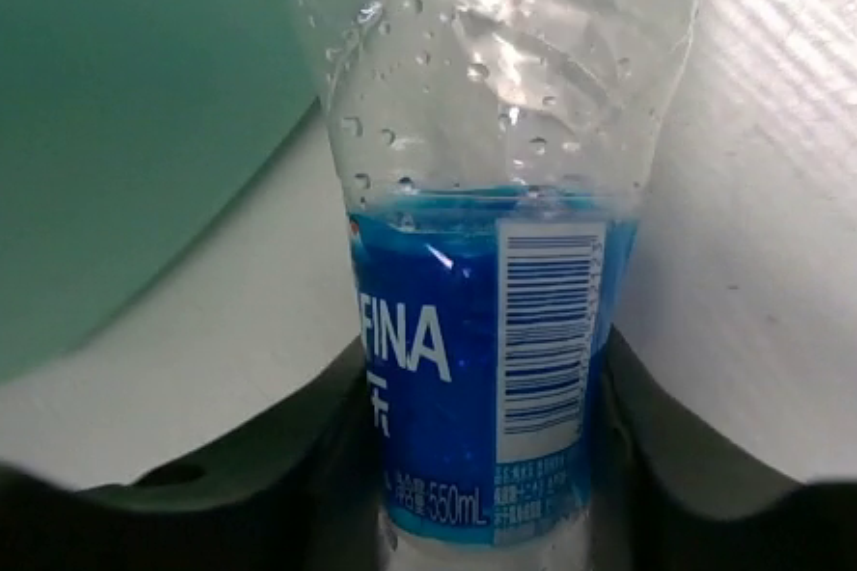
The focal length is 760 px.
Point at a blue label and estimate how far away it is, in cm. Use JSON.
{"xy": [483, 292], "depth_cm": 9.6}
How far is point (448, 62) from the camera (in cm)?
12.5
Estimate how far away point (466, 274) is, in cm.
9.5
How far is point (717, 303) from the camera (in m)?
0.160
